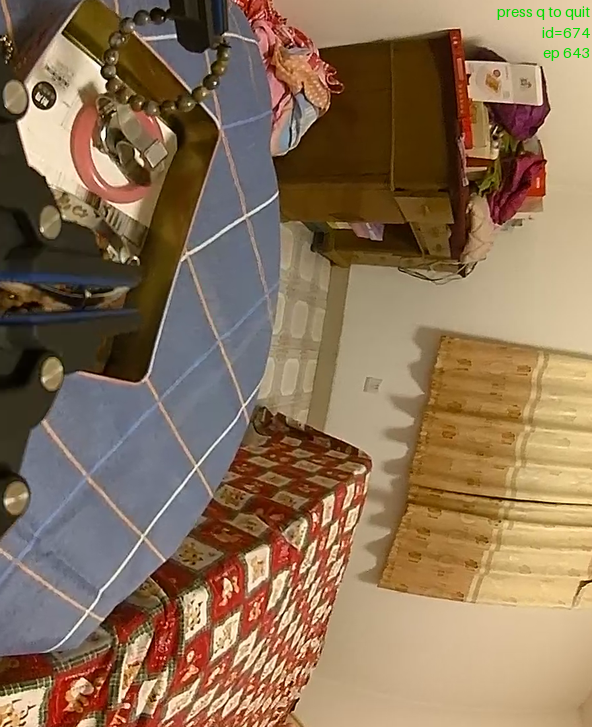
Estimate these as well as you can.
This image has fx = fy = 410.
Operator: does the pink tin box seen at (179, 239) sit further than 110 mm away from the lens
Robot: yes
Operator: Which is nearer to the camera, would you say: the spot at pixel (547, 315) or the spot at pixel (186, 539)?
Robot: the spot at pixel (186, 539)
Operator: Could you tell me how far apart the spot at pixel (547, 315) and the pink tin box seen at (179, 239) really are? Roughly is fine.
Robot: approx. 2186 mm
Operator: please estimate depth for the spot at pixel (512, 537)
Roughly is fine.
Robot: approx. 1858 mm
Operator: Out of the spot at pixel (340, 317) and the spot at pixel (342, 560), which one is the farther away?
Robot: the spot at pixel (340, 317)
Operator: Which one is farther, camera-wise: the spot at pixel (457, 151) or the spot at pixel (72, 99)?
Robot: the spot at pixel (457, 151)
